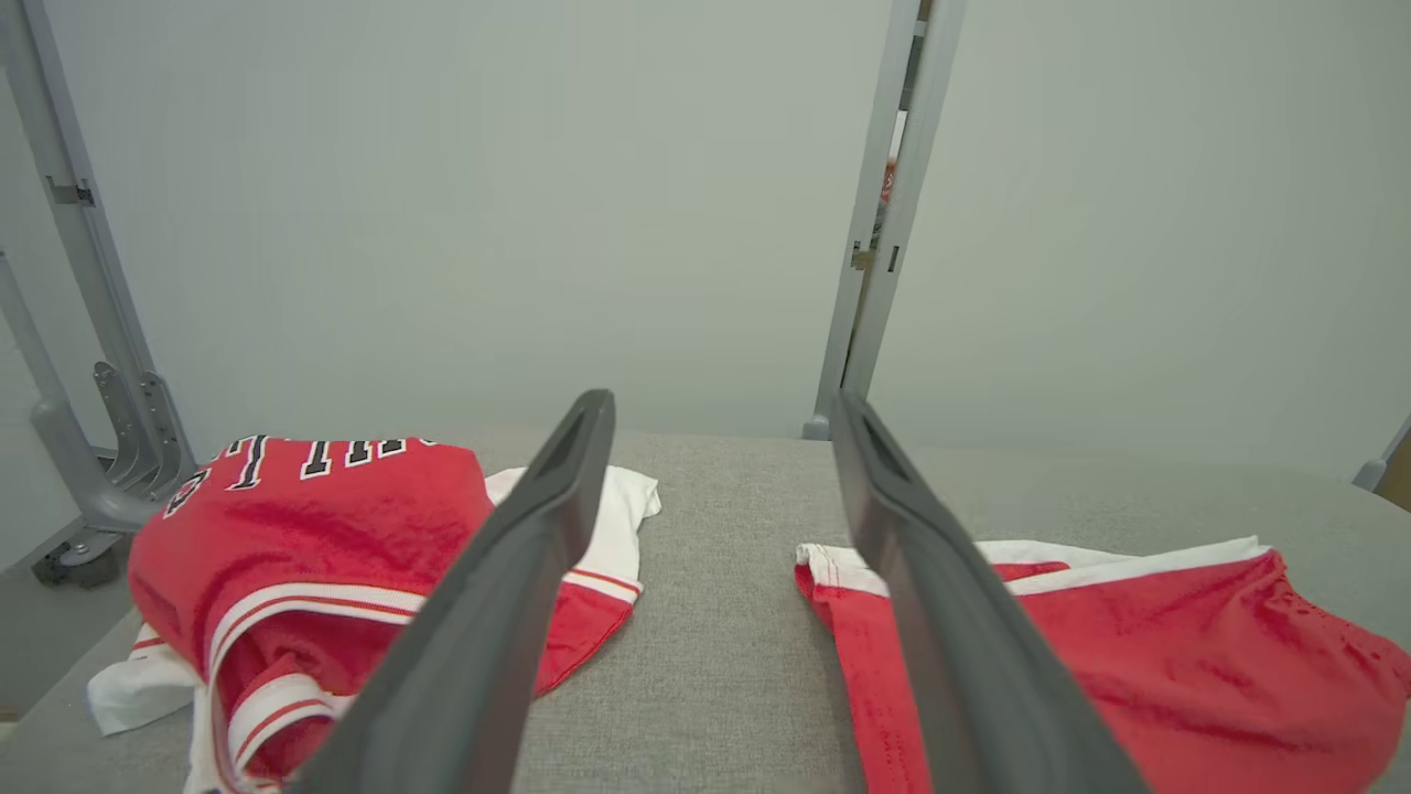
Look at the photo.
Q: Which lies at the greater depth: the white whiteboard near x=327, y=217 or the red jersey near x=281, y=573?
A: the white whiteboard
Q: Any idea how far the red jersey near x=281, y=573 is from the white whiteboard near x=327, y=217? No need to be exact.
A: 60 centimetres
